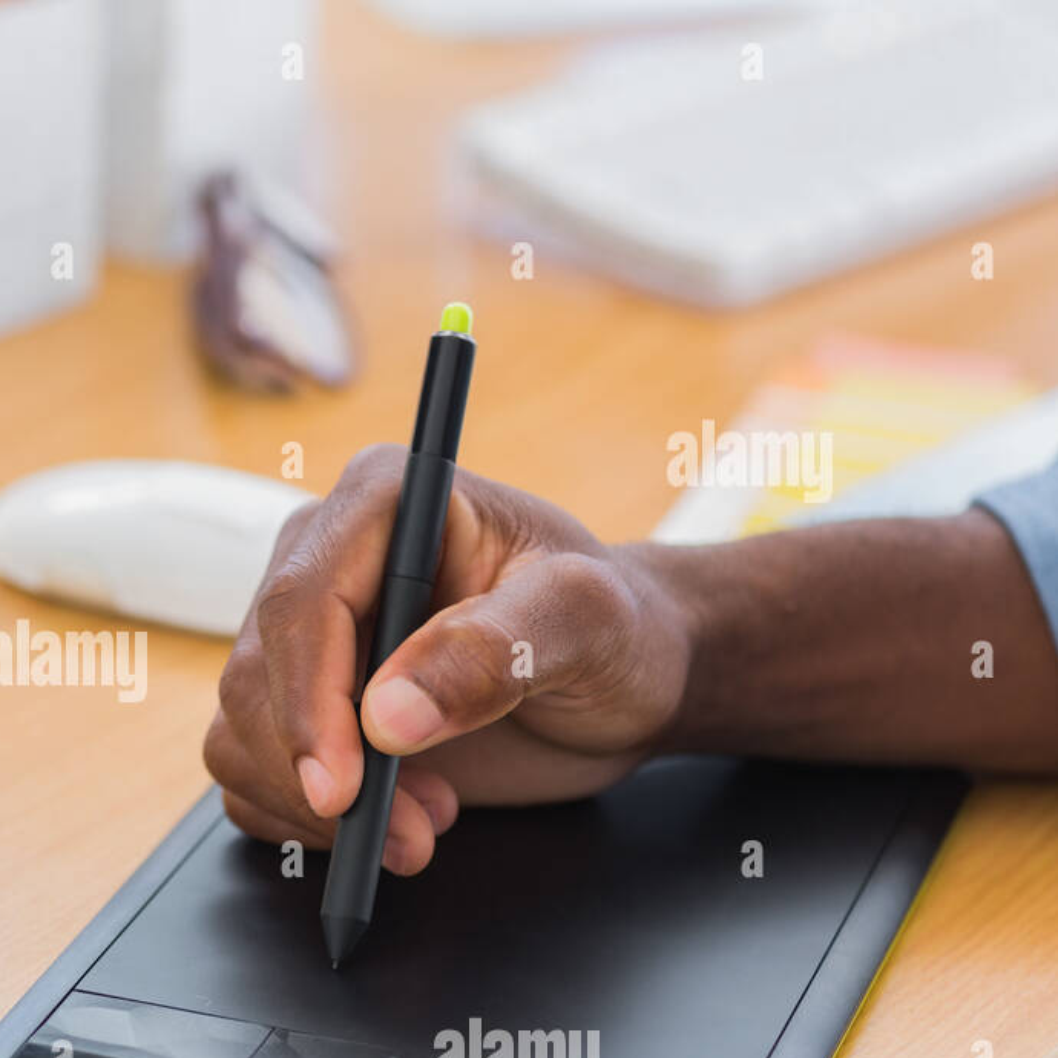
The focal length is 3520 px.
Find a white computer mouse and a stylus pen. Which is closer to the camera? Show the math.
White computer mouse: at (141, 538), depth ≈ 96.2 cm
Stylus pen: at (397, 618), depth ≈ 80.9 cm
Depths: 80.9 < 96.2
Closer to the camera: stylus pen
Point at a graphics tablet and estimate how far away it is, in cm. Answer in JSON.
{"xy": [477, 1021], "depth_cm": 77.8}
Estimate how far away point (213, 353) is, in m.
1.142
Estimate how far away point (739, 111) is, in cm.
132.1
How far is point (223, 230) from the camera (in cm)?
116.5
